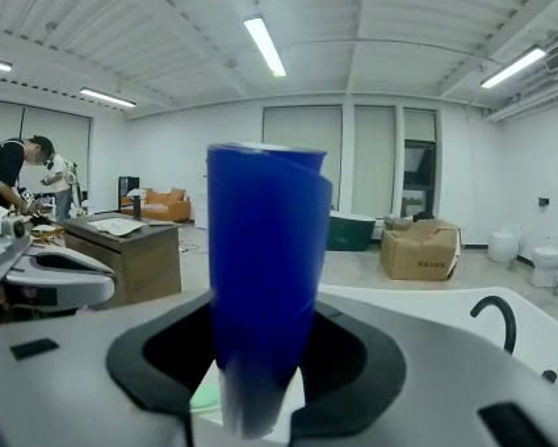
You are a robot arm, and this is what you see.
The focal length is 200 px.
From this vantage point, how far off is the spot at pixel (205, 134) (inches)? That's 150.6 inches.
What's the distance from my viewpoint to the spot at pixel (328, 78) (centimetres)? 279.0 centimetres from the camera.
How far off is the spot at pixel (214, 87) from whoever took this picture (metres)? Depth: 3.151 metres.
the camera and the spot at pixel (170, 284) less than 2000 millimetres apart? Yes.
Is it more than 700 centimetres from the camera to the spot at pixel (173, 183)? No.
